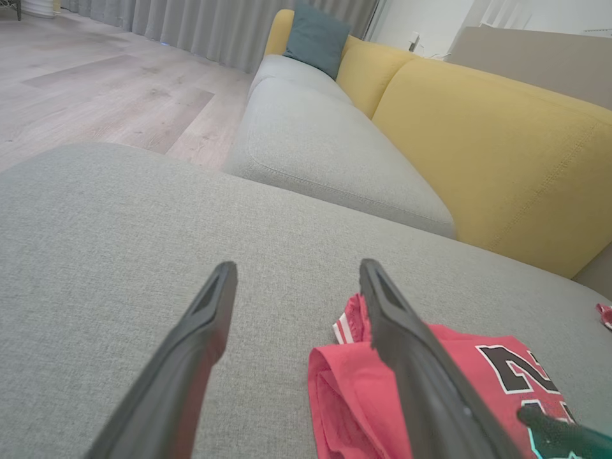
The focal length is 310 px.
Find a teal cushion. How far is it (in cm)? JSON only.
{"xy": [317, 39], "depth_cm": 241.1}
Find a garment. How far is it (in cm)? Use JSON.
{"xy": [360, 431], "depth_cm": 18.9}
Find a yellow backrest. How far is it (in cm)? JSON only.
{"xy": [539, 166], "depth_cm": 64.5}
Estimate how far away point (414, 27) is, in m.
2.157
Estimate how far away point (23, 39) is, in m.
1.802
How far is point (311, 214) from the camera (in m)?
0.431
